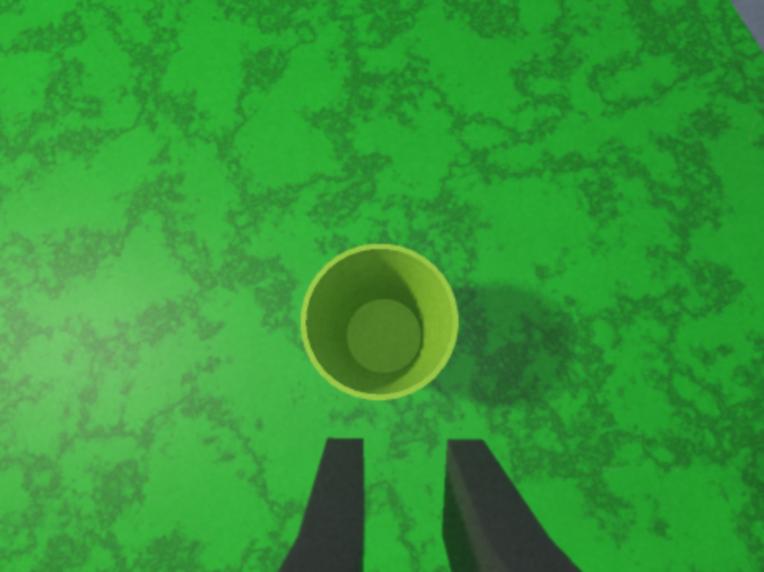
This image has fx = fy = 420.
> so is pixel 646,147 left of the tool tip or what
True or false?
false
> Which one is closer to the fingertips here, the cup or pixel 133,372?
the cup
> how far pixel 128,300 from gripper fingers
32.8 cm
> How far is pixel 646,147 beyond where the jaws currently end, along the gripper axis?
27.0 cm
